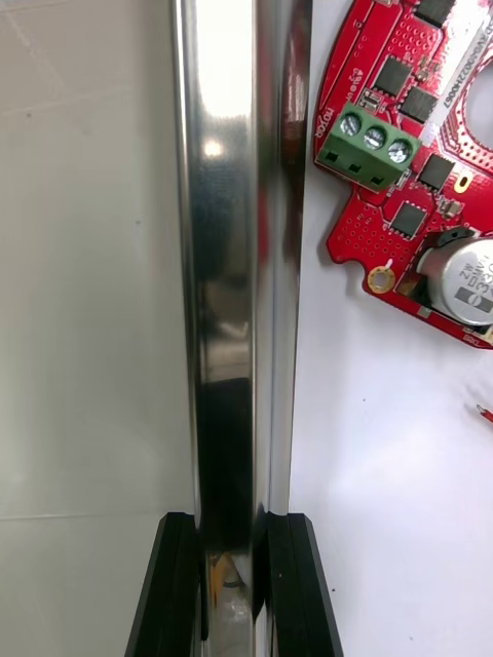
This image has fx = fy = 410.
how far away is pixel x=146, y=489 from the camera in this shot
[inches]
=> 4.9
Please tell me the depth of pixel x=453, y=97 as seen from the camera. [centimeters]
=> 8.8
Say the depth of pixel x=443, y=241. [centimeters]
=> 9.5
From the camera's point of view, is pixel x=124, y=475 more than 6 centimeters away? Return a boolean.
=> true
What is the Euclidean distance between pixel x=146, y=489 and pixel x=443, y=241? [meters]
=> 0.107
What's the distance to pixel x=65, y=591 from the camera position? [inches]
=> 5.5
